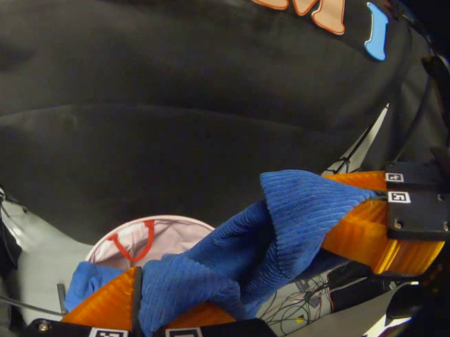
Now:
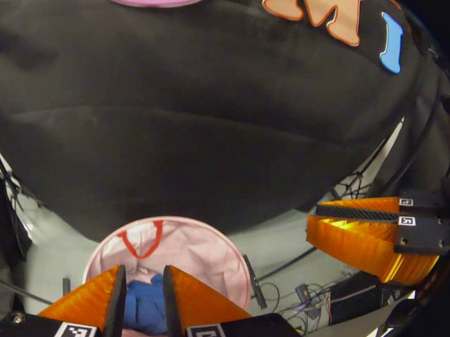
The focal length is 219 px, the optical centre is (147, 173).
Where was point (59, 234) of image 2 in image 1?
[48, 238]
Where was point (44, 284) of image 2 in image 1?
[39, 291]
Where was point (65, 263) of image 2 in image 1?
[58, 268]
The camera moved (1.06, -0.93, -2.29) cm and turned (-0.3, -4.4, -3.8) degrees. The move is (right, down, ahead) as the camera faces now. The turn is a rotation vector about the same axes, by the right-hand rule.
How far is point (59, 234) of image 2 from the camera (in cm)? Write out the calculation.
In image 1: (48, 238)
Lens distortion: too large to triangulate
Depth ≈ 77.5 cm
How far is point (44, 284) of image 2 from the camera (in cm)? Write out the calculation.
In image 1: (39, 291)
Lens distortion: too large to triangulate
Depth ≈ 63.6 cm
